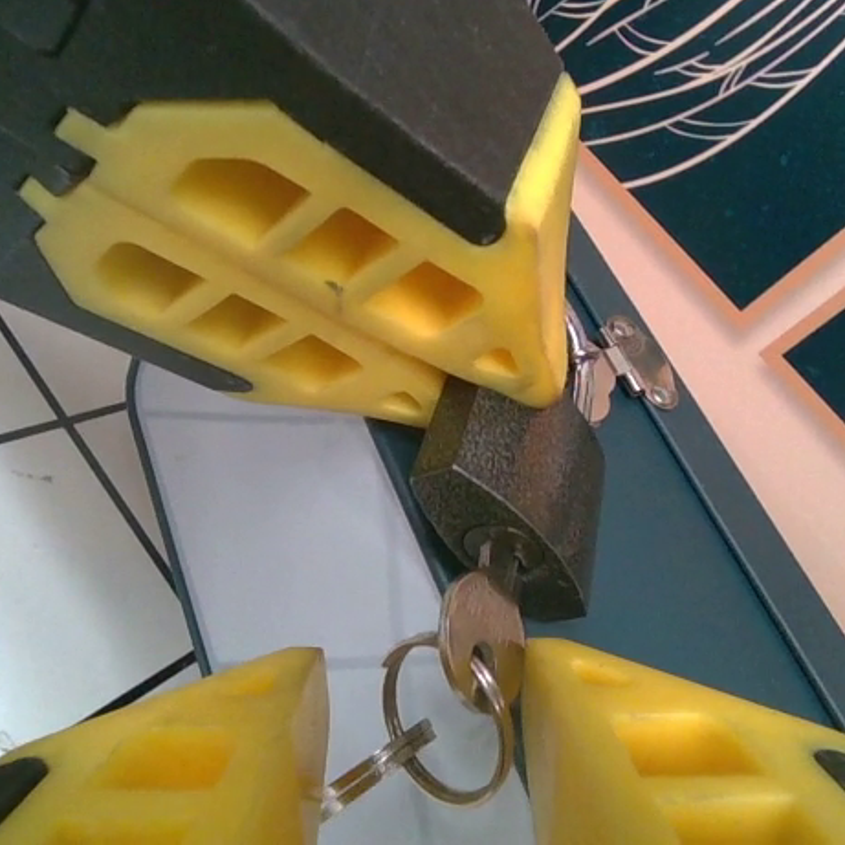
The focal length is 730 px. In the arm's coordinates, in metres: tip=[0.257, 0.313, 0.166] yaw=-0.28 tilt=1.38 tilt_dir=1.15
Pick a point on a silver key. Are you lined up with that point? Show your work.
Silver key: pixel (475, 638)
Where the gripper would land if lowered straight down: (420, 680)
Error right in the picture: about 0.000 m
Error up in the picture: about 0.000 m
Picture right, in the arm's axes = (cos(yaw), sin(yaw)) = (cos(-0.28), sin(-0.28)) = (0.961, -0.276)
Picture up, in the arm's axes = (-sin(yaw), cos(yaw)) = (0.276, 0.961)
Move = error right * picture right + error up * picture up = 0.000 * (0.961, -0.276) + 0.000 * (0.276, 0.961) = (0.000, 0.000) m
Goal = tip + move = (0.257, 0.313) + (0.000, 0.000) = (0.257, 0.313) m
Length of the move = sqrt(0.000^2 + 0.000^2) = 0.000 m
Lined up (within 0.02 m)? 0.000 < 0.02, so yes
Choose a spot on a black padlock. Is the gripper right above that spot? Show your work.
Black padlock: pixel (515, 490)
Where the gripper would land if lowered straight down: (420, 680)
Error right in the picture: about -0.001 m
Error up in the picture: about 0.014 m
Picture right, in the arm's axes = (cos(yaw), sin(yaw)) = (cos(-0.28), sin(-0.28)) = (0.961, -0.276)
Picture up, in the arm's axes = (-sin(yaw), cos(yaw)) = (0.276, 0.961)
Move = error right * picture right + error up * picture up = -0.001 * (0.961, -0.276) + 0.014 * (0.276, 0.961) = (0.003, 0.014) m
Goal = tip + move = (0.257, 0.313) + (0.003, 0.014) = (0.260, 0.327) m
Length of the move = sqrt(0.003^2 + 0.014^2) = 0.014 m
Lined up (within 0.02 m)? 0.014 < 0.02, so yes
